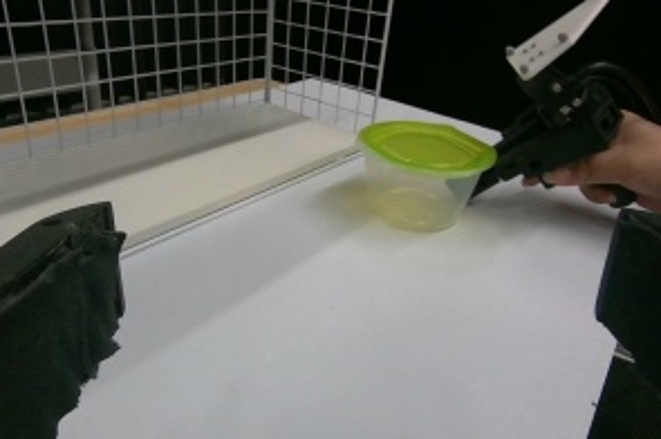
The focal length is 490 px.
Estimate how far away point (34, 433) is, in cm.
6.5
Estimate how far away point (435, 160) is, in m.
0.42
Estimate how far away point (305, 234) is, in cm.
36.7
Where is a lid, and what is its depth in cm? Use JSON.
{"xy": [431, 148], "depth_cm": 42.5}
